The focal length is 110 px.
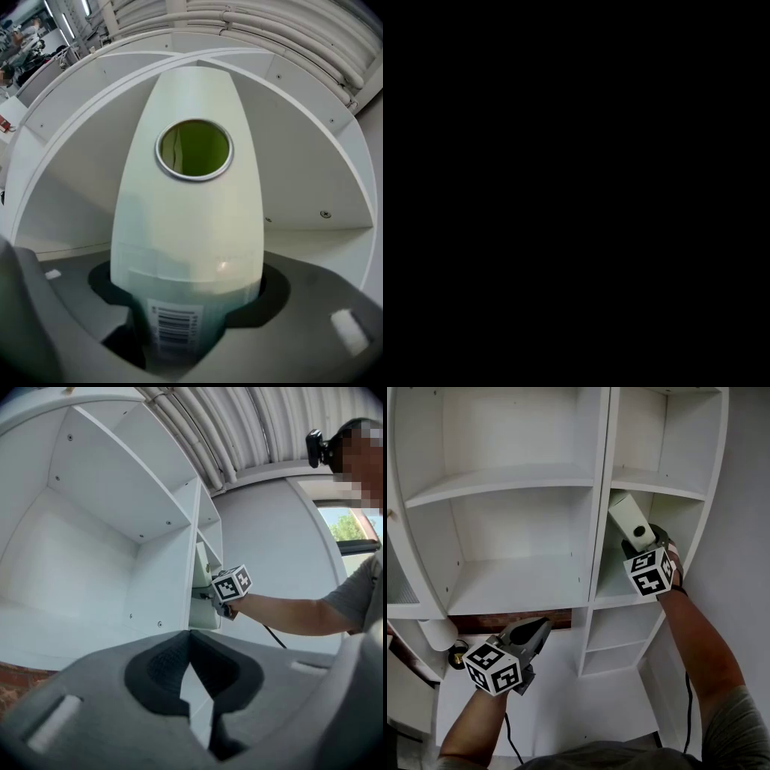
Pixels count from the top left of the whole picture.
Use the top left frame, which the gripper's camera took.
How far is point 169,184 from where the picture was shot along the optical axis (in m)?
0.060

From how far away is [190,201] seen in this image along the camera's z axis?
5.8 cm

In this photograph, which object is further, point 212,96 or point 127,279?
point 212,96

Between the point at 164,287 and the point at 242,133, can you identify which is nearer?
the point at 164,287

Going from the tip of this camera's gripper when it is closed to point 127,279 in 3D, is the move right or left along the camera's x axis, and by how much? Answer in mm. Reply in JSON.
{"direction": "left", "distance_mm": 25}

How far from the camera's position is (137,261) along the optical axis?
0.049m

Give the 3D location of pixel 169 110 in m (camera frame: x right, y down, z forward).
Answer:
(-0.017, -0.063, 0.076)

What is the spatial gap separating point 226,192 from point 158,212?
1.49 inches

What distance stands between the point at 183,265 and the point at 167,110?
0.341 feet

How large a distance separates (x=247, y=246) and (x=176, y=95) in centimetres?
12.5

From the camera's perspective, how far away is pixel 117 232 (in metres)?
0.053

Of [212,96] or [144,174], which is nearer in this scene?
[144,174]

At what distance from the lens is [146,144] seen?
0.068m

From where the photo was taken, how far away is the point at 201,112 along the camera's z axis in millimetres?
76

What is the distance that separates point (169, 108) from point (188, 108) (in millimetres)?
15

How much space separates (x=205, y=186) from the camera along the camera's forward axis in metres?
0.060

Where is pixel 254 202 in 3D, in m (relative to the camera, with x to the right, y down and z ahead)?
(0.036, 0.006, 0.060)

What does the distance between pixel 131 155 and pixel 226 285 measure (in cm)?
9.3

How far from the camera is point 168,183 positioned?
0.060m

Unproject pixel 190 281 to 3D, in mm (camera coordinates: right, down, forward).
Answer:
(0, 45, 48)

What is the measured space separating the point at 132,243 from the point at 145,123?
8.0 centimetres

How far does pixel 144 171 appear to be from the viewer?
62mm

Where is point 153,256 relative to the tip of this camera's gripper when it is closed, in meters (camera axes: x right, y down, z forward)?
(-0.010, -0.019, -0.057)

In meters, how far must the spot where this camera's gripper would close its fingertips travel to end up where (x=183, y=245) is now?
0.061
